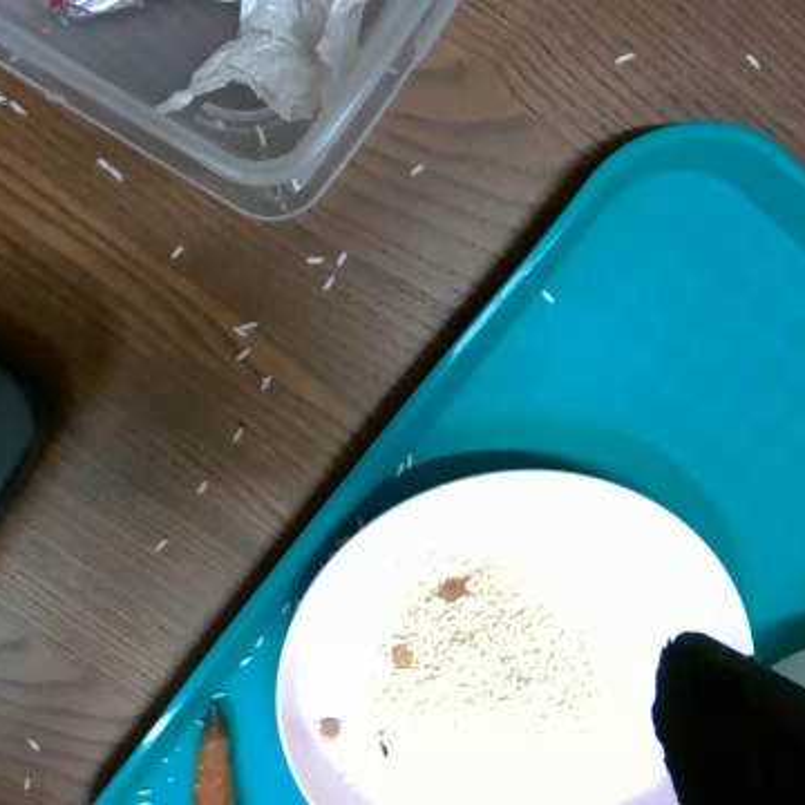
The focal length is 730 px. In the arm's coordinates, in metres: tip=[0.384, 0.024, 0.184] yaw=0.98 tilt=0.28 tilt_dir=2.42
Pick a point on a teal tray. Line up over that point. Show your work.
Teal tray: at (716, 356)
Where the gripper would land: (293, 402)
Gap right in the image ~ 0.162 m
Gap up in the image ~ 0.019 m
Image right, in the arm's axes = (cos(yaw), sin(yaw)) = (cos(0.98), sin(0.98)) = (0.557, 0.830)
Image up, in the arm's axes = (-sin(yaw), cos(yaw)) = (-0.830, 0.557)
Move = gap right * image right + gap up * image up = 0.162 * (0.557, 0.830) + 0.019 * (-0.830, 0.557) = (0.074, 0.145) m
New position = tip + move = (0.384, 0.024) + (0.074, 0.145) = (0.458, 0.169) m
Distance to move = sqrt(0.074**2 + 0.145**2) = 0.163 m
Lined up already (within 0.02 m)? 0.163 >= 0.02, so no
